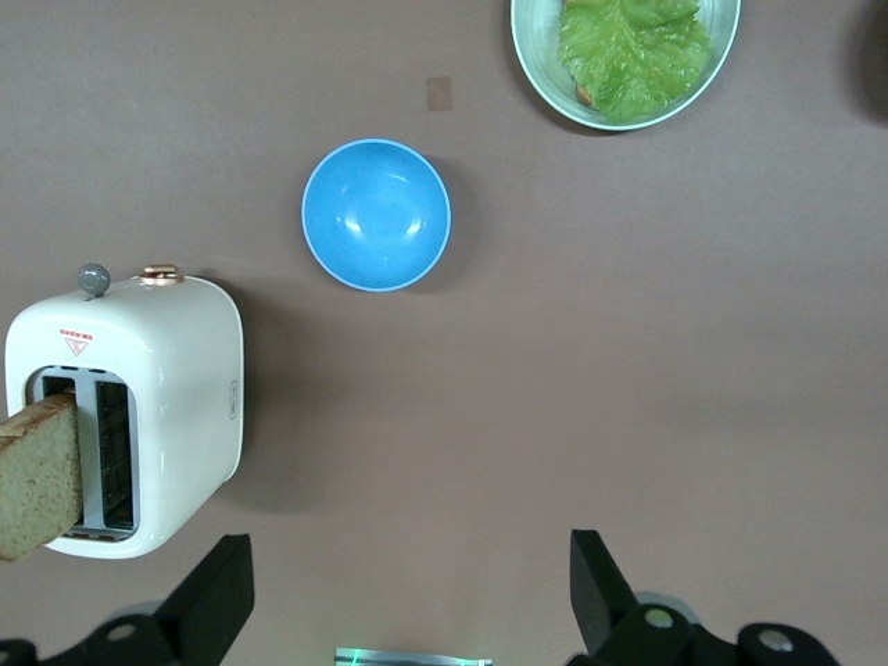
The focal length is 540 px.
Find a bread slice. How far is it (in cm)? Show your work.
Position in the image: (35, 473)
Edge pixels: (40, 401), (40, 545)
Size in pixels = 545 - 401 = 144 px
True size: about 11.2 cm
Distance = focal length * true size / size in pixels = 540 * 11.2 / 144 = 42.0 cm
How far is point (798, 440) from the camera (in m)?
0.575
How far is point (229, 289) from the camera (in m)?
0.558
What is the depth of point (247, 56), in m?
0.505
